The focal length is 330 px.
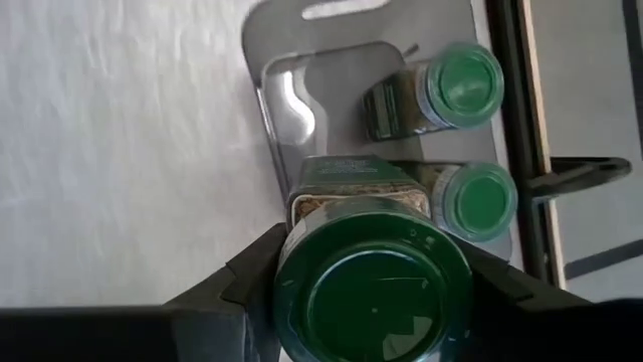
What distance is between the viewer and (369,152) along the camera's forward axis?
10.88 inches

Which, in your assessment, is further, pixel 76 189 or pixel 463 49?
pixel 76 189

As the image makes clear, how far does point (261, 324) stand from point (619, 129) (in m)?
1.519

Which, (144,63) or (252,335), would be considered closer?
(252,335)

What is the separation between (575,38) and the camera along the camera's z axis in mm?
1101

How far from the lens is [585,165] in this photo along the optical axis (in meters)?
0.290

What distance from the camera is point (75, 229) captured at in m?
0.237

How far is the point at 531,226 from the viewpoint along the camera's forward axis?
0.293 m

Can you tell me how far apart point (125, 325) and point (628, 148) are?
1614mm

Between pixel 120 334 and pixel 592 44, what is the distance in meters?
1.510

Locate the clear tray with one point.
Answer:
[276, 91]

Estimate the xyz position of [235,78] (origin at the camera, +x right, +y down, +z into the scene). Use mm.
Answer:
(-70, -81, 251)

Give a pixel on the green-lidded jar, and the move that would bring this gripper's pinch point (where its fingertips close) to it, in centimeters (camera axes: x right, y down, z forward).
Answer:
(374, 287), offset (0.0, 0.4, -3.8)

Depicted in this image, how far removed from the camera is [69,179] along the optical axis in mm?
234

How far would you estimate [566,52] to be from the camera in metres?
1.116

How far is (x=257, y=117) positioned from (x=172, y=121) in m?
0.064

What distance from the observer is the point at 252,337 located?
69mm

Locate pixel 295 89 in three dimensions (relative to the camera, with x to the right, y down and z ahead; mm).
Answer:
(-24, -75, 261)

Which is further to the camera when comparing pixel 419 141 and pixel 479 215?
pixel 419 141
